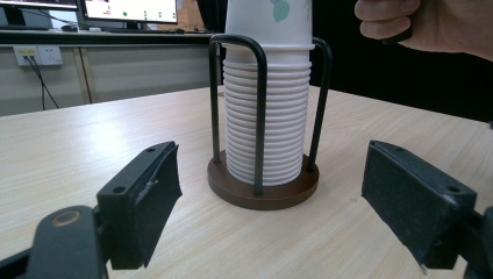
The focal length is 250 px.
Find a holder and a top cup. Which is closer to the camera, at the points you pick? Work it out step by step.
Holder: at (254, 197), depth ~ 20.4 cm
Top cup: at (272, 21), depth ~ 17.0 cm
Compare the depths: 17.0 < 20.4
Closer: top cup
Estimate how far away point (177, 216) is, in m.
0.194
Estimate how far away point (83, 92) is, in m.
1.361
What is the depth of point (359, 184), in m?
0.245
